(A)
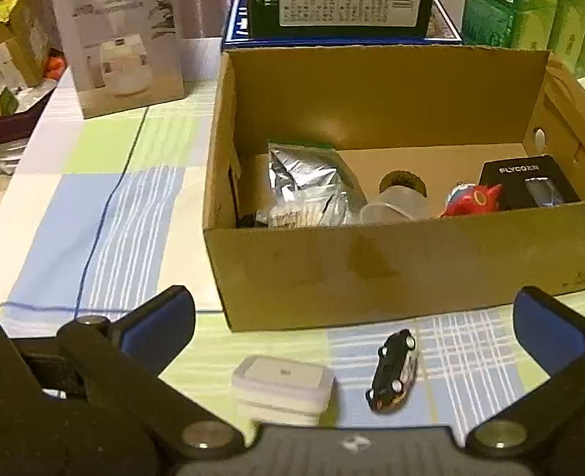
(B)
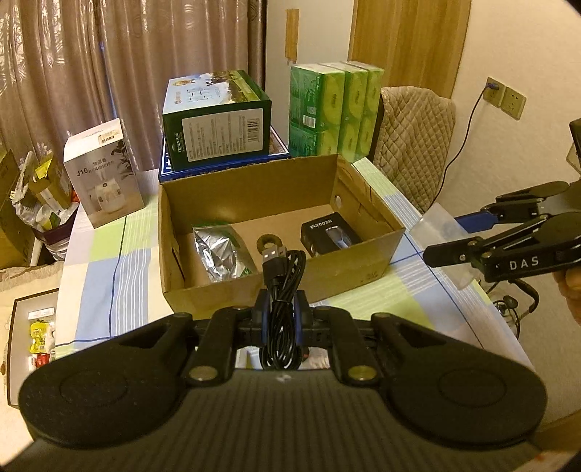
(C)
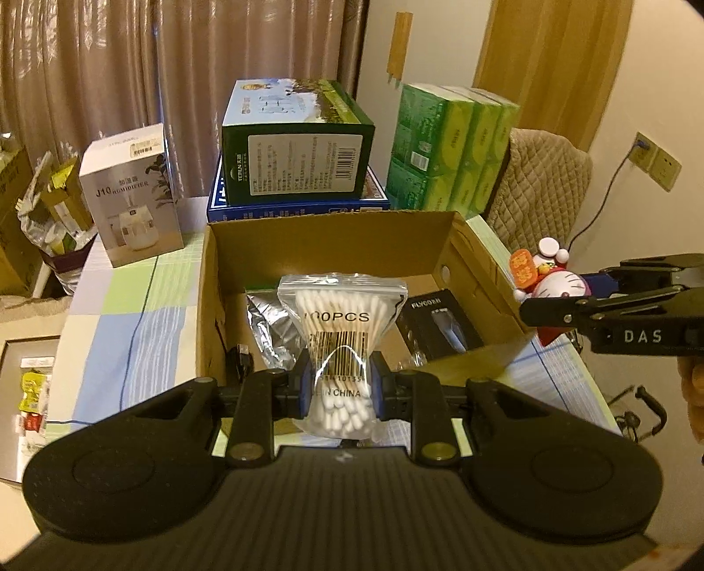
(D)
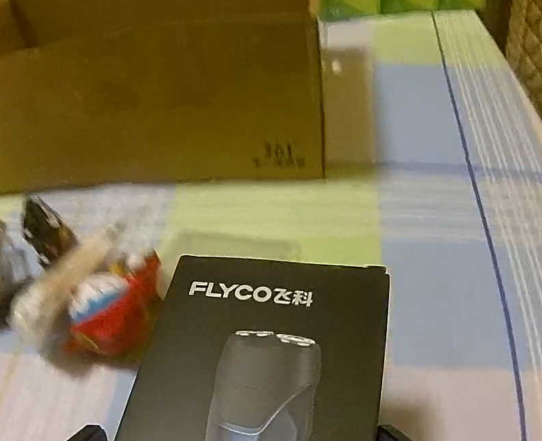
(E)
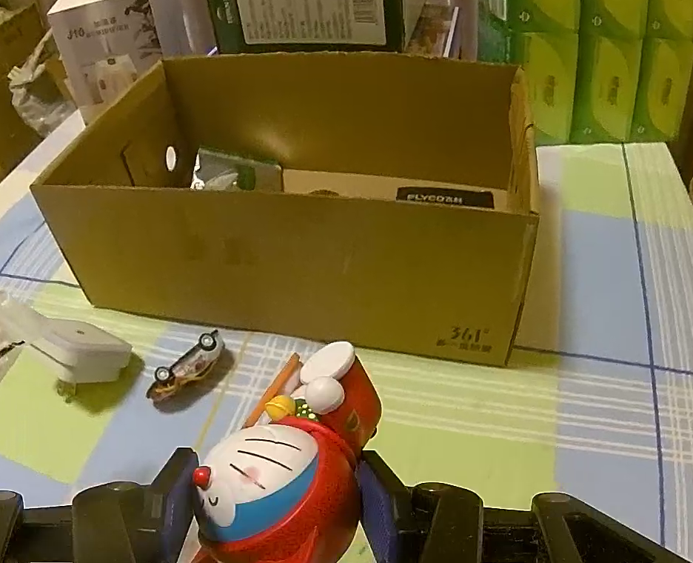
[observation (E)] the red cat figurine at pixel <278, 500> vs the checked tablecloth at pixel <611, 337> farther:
checked tablecloth
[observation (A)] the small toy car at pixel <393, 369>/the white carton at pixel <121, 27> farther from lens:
white carton
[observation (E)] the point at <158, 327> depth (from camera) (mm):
410
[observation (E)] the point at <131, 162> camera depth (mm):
451
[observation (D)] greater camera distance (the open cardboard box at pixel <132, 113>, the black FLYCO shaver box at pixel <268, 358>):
open cardboard box
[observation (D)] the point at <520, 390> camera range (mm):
240
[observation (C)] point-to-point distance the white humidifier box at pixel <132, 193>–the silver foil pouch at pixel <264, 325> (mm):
270
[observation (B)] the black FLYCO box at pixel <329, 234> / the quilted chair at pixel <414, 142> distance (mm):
609
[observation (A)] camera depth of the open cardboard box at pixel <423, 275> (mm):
346
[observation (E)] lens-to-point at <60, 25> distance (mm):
554
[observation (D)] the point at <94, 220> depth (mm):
365
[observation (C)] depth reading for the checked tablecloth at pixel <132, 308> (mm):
404
